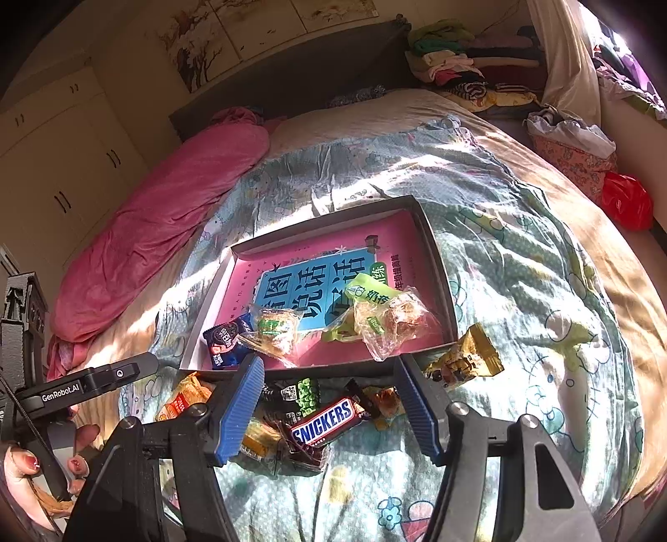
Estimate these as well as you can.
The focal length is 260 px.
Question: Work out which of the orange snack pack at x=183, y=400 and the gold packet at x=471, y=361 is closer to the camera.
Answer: gold packet

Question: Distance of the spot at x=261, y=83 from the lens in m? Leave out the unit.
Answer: 1.469

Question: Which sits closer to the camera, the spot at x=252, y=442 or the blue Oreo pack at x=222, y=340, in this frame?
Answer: spot at x=252, y=442

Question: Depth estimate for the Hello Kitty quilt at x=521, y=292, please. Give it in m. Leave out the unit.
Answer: 0.209

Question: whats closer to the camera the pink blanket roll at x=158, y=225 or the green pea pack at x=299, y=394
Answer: green pea pack

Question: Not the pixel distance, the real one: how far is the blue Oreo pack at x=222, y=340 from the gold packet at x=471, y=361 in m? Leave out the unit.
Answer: 0.256

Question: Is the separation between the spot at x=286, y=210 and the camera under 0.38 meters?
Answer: no

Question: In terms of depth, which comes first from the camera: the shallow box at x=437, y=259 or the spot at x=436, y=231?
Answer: shallow box at x=437, y=259

